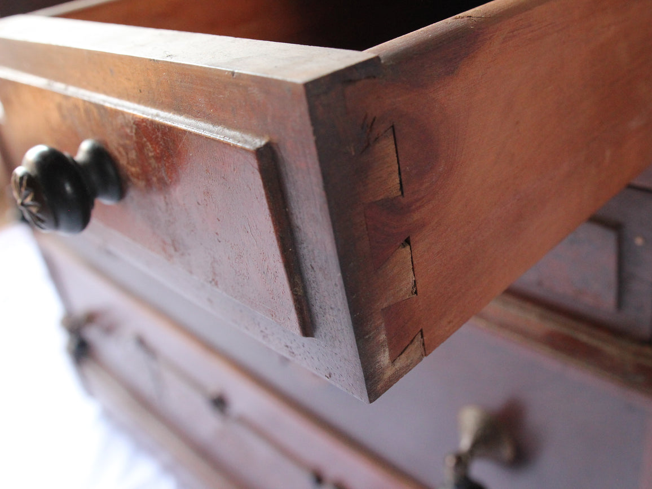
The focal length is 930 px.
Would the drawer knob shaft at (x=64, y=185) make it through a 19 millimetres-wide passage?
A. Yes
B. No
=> B
